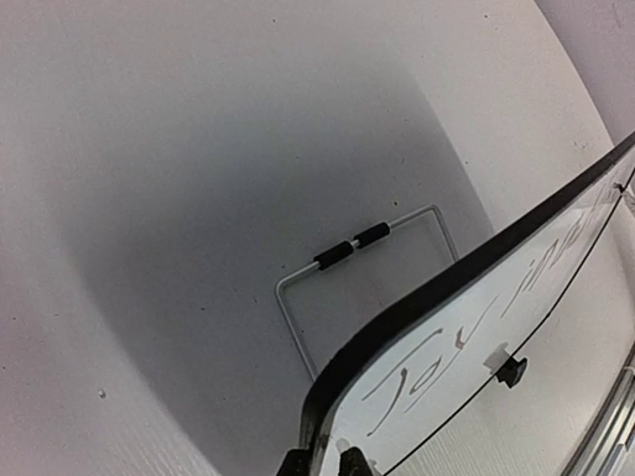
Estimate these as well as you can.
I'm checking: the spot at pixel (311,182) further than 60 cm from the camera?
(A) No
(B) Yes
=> A
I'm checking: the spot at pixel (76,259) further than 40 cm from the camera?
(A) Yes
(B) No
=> B
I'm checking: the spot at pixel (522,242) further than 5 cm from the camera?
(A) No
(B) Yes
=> B
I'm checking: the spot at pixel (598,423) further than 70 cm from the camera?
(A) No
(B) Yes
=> A
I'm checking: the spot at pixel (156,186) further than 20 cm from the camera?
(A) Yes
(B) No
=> A
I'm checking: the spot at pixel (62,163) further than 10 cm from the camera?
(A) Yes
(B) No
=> A
